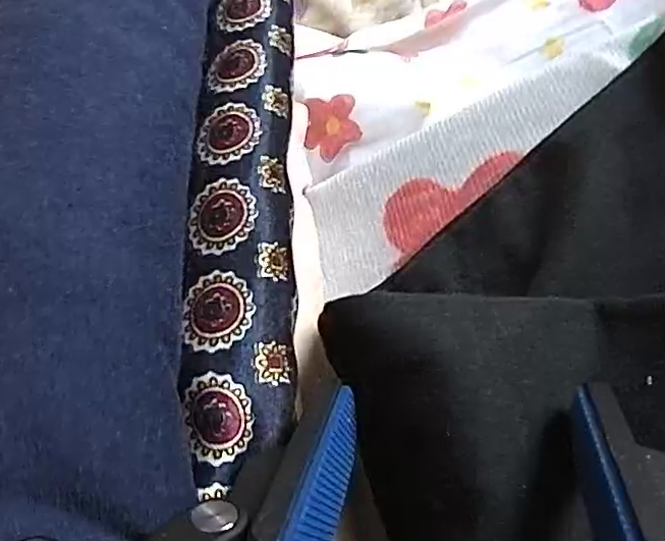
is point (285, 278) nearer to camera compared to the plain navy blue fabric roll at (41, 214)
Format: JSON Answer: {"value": false}
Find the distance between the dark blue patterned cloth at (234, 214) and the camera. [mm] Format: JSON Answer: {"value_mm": 119}
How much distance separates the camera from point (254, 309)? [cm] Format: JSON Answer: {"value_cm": 11.3}
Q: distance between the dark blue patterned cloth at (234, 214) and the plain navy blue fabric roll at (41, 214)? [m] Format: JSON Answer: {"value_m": 0.041}
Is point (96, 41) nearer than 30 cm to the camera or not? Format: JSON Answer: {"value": true}
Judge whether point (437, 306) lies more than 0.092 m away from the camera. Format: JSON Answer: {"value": true}
